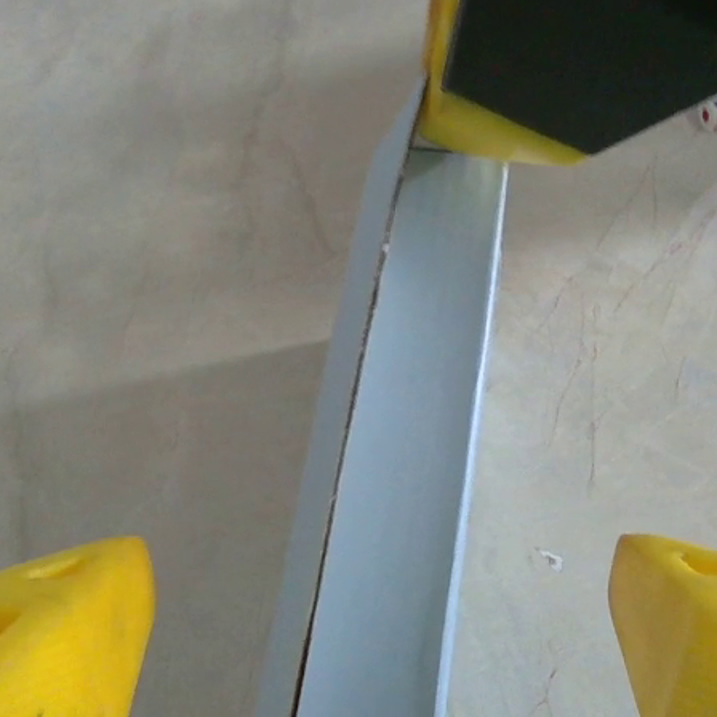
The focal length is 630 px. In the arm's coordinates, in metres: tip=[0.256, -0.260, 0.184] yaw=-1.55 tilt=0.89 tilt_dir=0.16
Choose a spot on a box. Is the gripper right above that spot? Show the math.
Box: pixel (408, 479)
Going straight down, the gripper lands at: (404, 581)
Error right in the image ≈ 0.001 m
Error up in the image ≈ 0.018 m
Image right, in the arm's axes = (cos(yaw), sin(yaw)) = (cos(-1.55), sin(-1.55)) = (0.021, -1.000)
Image up, in the arm's axes = (-sin(yaw), cos(yaw)) = (1.000, 0.021)
Move = error right · image right + error up · image up = 0.001 · (0.021, -1.000) + 0.018 · (1.000, 0.021) = (0.018, -0.001) m
Target = tip + move = (0.256, -0.260) + (0.018, -0.001) = (0.274, -0.261) m
Distance to move = √(0.018² + (-0.001)²) = 0.018 m
Lined up (within 0.02 m)? 0.018 < 0.02, so yes
